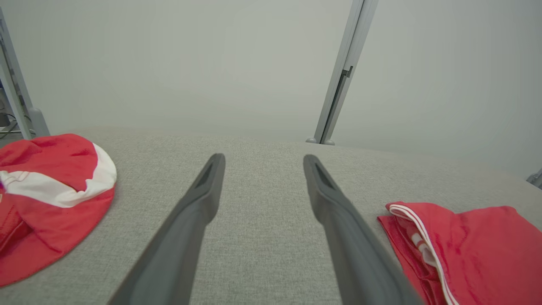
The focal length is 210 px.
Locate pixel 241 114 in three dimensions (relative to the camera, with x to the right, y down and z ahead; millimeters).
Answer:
(-98, -110, 711)

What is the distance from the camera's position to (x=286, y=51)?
2.039ft

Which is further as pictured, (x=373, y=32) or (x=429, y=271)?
(x=373, y=32)

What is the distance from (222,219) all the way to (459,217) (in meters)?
0.29

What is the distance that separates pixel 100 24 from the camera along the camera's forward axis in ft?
1.86

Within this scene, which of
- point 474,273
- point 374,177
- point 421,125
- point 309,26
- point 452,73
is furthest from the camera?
point 421,125

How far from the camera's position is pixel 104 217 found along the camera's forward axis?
213 millimetres

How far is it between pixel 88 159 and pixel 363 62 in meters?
0.71

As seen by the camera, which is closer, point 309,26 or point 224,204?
point 224,204

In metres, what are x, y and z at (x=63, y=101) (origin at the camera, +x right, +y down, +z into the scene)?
(-0.701, -0.150, 0.673)

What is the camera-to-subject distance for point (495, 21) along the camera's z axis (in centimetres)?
58.2

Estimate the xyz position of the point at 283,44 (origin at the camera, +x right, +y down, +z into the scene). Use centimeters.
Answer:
(4.0, -30.1, 61.2)

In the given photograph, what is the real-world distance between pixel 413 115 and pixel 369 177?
544 mm

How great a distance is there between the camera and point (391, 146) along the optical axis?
2.595 feet

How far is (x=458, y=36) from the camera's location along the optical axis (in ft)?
1.99

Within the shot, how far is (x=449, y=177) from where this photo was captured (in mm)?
392

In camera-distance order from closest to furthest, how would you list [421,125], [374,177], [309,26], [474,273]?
1. [474,273]
2. [374,177]
3. [309,26]
4. [421,125]

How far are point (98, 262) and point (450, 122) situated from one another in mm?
1012

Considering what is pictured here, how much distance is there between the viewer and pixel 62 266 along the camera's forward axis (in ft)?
0.55

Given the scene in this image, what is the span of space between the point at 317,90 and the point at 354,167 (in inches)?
15.11

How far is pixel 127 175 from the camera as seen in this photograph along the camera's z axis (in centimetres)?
27.4

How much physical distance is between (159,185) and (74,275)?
118 mm

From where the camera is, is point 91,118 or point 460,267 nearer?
point 460,267
